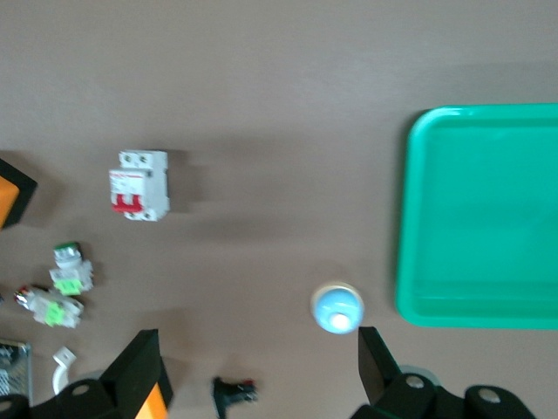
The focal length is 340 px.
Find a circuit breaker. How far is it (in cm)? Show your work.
Position in the image: (138, 183)
Opposite edges: (137, 150), (141, 220)
Size in the image = √((141 - 137)² + (220 - 150)²) = 70 px
Physical size ≈ 7.9 cm
Distance from the camera = focal length · physical size / size in the image = 340 · 7.9 / 70 = 38.4 cm
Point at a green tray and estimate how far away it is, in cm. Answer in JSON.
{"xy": [479, 242], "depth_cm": 41.4}
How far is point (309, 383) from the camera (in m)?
0.488
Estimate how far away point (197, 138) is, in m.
0.401
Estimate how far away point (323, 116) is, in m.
0.386
